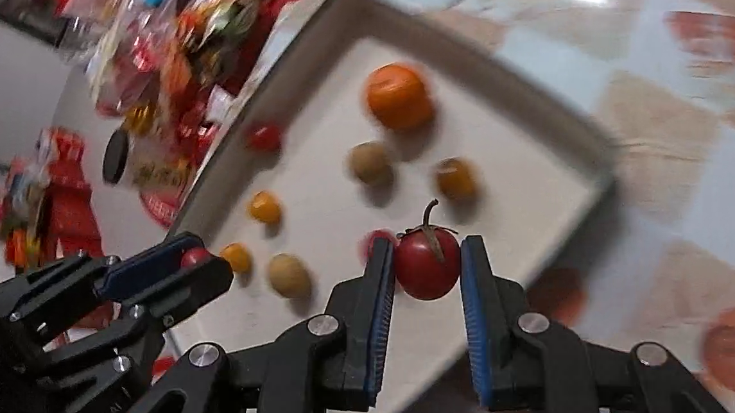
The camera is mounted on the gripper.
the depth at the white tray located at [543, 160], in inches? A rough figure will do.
about 8 inches
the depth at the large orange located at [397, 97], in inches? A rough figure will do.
about 8 inches
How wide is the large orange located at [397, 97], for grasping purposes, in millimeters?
about 33 millimeters
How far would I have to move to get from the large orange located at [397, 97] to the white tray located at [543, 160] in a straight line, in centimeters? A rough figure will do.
about 8 centimeters
